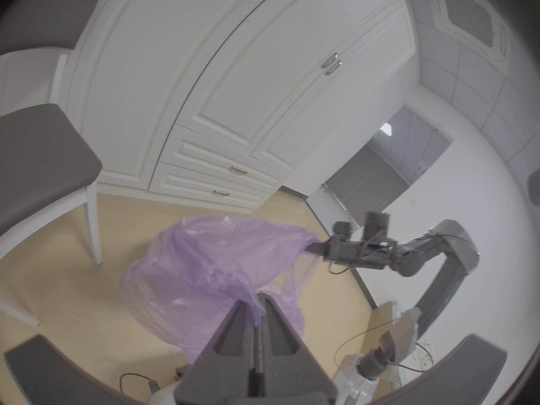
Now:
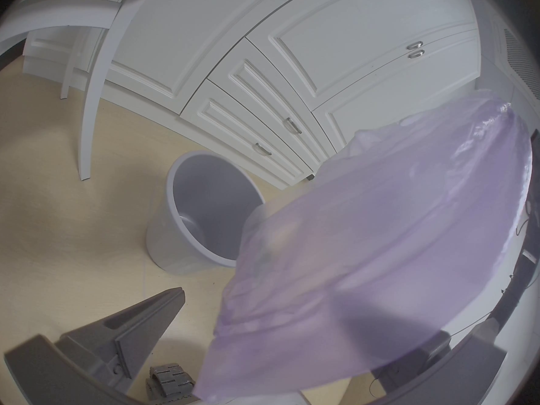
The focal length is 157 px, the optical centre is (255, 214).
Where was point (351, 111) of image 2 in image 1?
[284, 141]
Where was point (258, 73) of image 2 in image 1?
[195, 145]
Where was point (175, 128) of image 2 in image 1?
[147, 198]
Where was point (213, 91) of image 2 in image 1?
[167, 168]
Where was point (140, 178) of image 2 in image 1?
[135, 250]
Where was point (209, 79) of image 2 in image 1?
[160, 161]
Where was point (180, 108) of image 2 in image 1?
[146, 185]
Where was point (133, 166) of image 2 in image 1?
[127, 243]
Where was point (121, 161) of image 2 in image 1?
[118, 242]
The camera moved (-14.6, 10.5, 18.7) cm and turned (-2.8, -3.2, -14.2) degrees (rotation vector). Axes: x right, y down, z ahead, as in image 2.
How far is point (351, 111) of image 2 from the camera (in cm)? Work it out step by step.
In image 1: (284, 141)
Lens distortion: too large to triangulate
Depth ≈ 58.2 cm
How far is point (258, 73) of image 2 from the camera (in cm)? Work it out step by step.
In image 1: (195, 145)
Lens distortion: too large to triangulate
Depth ≈ 42.2 cm
